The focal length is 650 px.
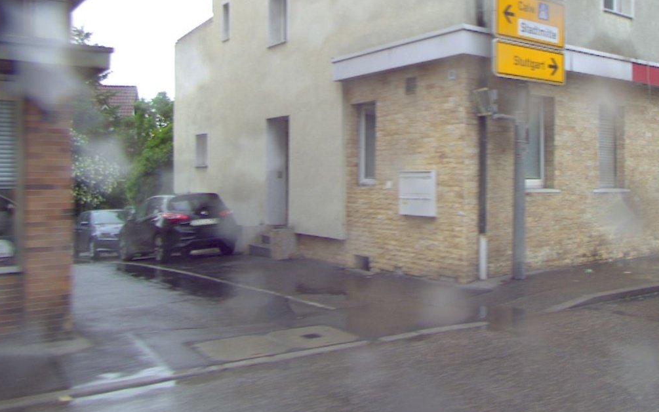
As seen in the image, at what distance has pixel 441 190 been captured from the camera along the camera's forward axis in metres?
9.66

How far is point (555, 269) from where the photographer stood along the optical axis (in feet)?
32.2

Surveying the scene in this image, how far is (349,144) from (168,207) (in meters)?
4.79

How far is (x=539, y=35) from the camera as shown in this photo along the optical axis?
922 cm

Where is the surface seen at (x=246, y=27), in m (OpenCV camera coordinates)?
(-1.90, -4.01, 15.06)

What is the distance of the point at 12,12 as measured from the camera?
23.4 feet

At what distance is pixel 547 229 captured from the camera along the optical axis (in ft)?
34.3

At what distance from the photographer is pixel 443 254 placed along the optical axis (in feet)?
31.8

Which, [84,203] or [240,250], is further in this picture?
[240,250]

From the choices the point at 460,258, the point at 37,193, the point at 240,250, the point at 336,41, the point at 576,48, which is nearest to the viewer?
the point at 37,193

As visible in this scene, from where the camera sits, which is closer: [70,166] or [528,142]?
[70,166]

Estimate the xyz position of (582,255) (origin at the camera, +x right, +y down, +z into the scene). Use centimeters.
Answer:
(435, 82, 1083)

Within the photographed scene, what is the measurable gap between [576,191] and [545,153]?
38.0 inches

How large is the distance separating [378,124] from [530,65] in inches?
109

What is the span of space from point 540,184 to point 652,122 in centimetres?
367

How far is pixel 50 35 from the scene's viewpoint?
5765 millimetres

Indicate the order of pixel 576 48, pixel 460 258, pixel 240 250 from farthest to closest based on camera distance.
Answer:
pixel 240 250 > pixel 576 48 > pixel 460 258

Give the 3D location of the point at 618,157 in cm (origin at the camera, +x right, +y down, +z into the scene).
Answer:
(538, -87, 1164)

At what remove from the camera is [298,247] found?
13.3m

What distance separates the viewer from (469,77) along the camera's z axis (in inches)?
367

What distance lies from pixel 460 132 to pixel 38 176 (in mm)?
5596

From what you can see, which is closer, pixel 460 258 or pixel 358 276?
pixel 460 258

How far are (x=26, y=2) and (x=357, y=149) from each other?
6.82 meters
